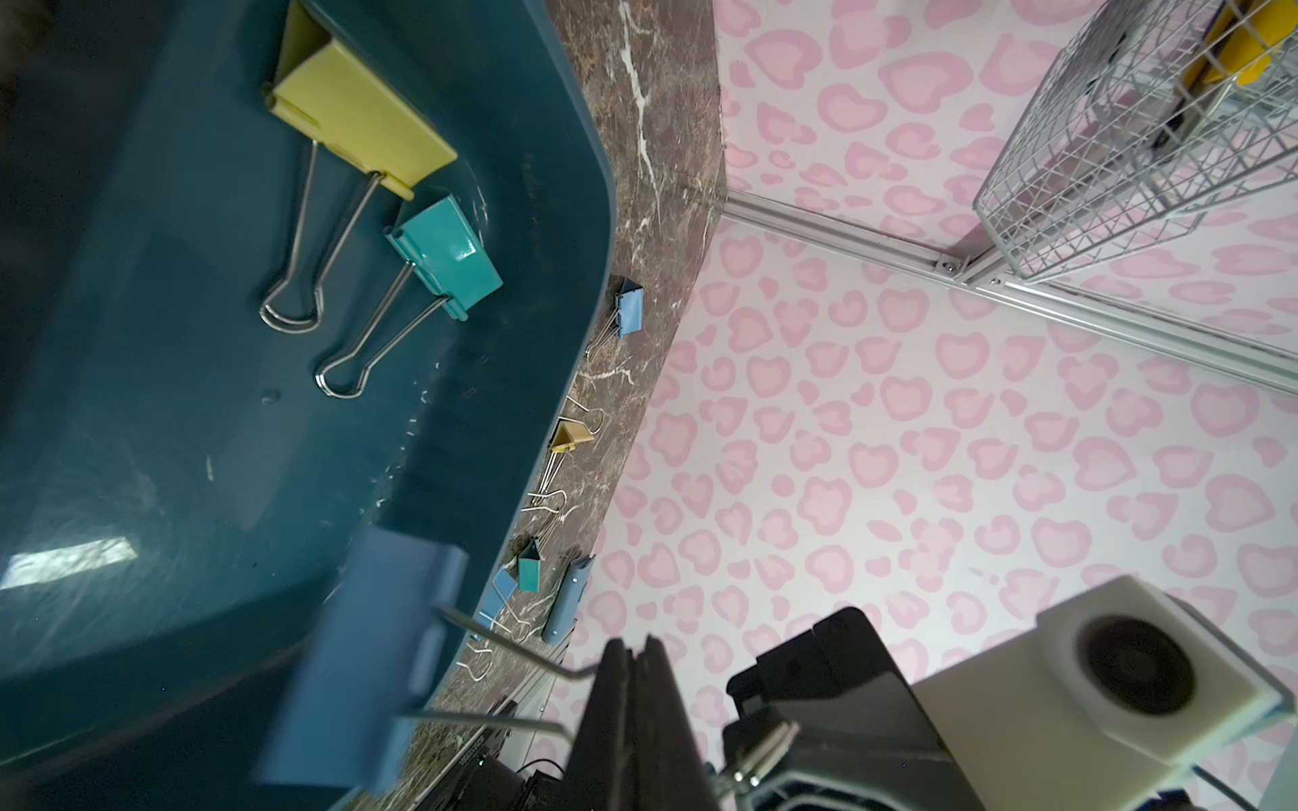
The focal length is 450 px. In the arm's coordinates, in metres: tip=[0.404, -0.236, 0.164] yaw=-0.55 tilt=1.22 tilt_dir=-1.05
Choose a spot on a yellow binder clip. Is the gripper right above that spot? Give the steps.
Yellow binder clip: at (326, 94)
Where the gripper would land: (169, 431)
Gap right in the picture: about 0.080 m
Gap up in the picture: about 0.055 m
Picture right, in the arm's axes = (cos(yaw), sin(yaw)) = (cos(-0.55), sin(-0.55)) = (0.853, -0.523)
Picture up, in the arm's axes = (-sin(yaw), cos(yaw)) = (0.523, 0.853)
Move = gap right * picture right + gap up * picture up = 0.080 * (0.853, -0.523) + 0.055 * (0.523, 0.853) = (0.097, 0.005) m
Target = tip + move = (0.404, -0.236) + (0.097, 0.005) = (0.501, -0.231) m
Length of the move = sqrt(0.097^2 + 0.005^2) = 0.097 m
Lined up (within 0.02 m)? 0.097 >= 0.02, so no
